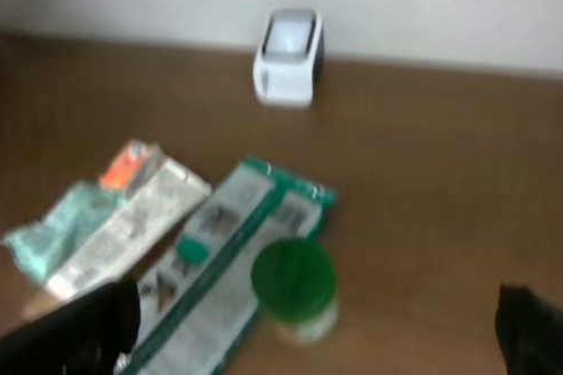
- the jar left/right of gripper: left
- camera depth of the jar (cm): 29
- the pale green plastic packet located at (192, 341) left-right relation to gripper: left
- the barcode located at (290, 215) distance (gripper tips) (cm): 31
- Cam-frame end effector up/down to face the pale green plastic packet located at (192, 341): down
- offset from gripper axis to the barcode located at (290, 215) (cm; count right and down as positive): -2, 14
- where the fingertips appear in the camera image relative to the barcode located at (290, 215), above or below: below
